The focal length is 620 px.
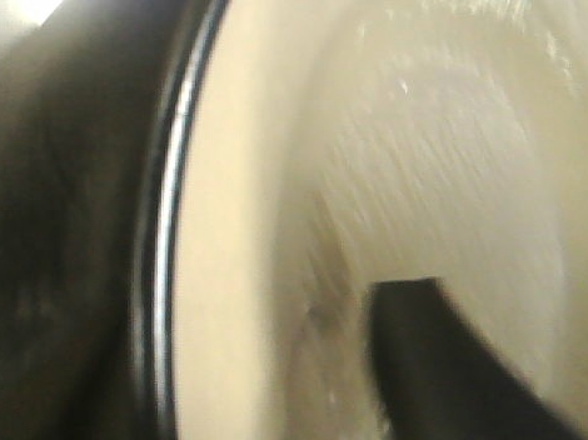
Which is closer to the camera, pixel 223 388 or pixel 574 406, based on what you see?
pixel 223 388

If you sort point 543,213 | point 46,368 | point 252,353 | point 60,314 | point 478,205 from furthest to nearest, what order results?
point 543,213 → point 478,205 → point 60,314 → point 252,353 → point 46,368

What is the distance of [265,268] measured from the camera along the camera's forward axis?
0.11m

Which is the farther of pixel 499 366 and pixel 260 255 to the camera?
pixel 260 255

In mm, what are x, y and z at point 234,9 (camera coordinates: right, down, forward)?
(-10, -34, 97)

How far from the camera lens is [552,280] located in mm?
200

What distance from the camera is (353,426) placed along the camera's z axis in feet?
0.44

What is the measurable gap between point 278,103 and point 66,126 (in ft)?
0.20

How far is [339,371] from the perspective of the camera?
134 millimetres

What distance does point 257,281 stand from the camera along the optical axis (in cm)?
10.8

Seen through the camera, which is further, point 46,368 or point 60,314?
point 60,314

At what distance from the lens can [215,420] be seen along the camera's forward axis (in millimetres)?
91

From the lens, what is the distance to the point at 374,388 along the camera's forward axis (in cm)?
10.6

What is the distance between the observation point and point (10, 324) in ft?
0.43

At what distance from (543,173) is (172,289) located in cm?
14.9

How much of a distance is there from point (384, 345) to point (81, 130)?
3.91 inches

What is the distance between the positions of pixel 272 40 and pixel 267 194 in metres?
0.03

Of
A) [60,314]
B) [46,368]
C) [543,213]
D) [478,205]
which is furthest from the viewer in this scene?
[543,213]

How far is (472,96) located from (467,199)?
0.03 m

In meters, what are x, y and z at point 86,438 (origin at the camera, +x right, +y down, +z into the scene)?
(-0.025, 0.027, 0.078)

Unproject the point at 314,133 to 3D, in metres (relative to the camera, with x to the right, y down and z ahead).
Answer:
(0.005, -0.019, 0.132)

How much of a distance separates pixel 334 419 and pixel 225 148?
0.06 metres

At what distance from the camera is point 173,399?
83 millimetres
